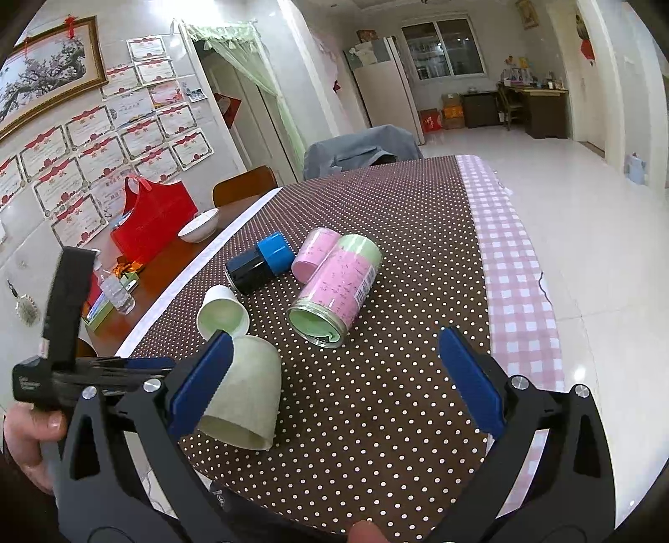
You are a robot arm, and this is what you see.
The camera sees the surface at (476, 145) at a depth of 270.3 cm.
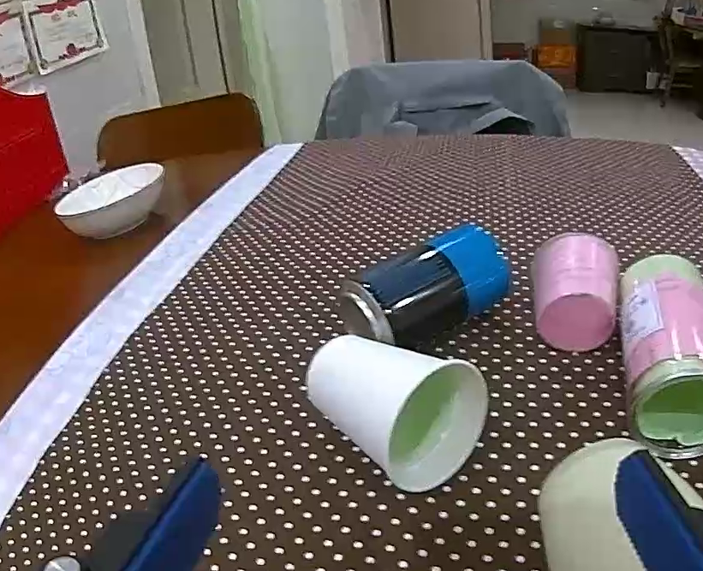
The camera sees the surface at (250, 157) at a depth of 89.0 cm.
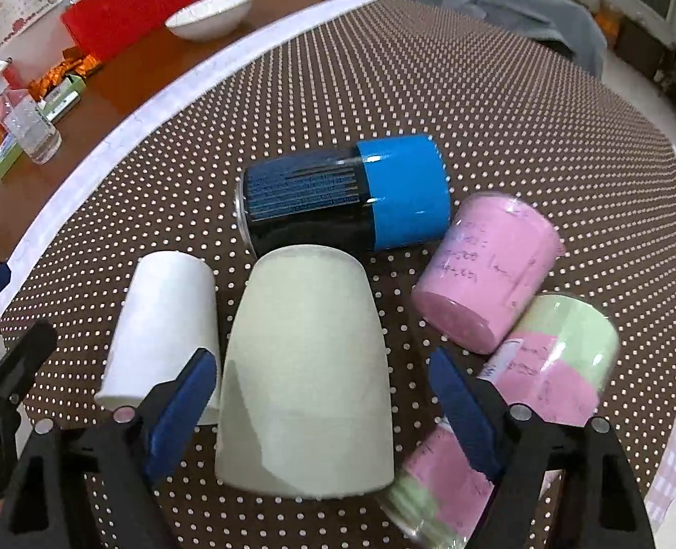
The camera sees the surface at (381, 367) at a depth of 12.8 cm.
